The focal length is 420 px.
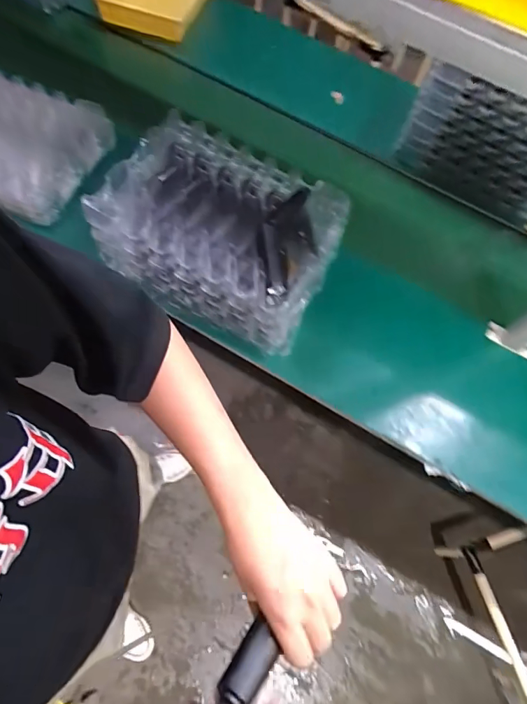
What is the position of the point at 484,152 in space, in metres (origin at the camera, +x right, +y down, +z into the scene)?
(0.491, -0.441, 0.939)

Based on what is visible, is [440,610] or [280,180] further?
[440,610]

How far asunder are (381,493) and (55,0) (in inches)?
65.50

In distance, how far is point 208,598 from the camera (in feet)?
3.96

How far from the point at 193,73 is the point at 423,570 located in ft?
5.38

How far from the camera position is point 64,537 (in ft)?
1.21

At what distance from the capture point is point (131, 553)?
0.49 m

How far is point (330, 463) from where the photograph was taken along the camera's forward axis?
59.27 inches

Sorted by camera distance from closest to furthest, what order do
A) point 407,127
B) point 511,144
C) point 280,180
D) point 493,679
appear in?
point 280,180, point 511,144, point 407,127, point 493,679

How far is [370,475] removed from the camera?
1473 millimetres

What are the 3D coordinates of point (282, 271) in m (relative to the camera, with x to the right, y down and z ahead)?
(0.030, -0.132, 0.694)

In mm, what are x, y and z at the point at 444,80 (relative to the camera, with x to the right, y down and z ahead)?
(352, -528, 822)

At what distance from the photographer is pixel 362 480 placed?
148.9cm

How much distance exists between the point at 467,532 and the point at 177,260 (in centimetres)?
128.9

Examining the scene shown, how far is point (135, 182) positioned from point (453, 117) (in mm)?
698

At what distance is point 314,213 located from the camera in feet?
2.35

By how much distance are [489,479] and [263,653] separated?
59.0cm

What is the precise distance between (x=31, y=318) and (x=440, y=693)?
59.29 inches

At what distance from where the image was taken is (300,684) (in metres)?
1.15

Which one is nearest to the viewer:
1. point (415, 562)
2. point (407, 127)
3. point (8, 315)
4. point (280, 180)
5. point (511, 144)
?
point (8, 315)

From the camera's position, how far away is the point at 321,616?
342 millimetres

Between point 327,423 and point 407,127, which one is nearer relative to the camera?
point 407,127

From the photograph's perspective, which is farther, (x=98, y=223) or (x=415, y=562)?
(x=415, y=562)
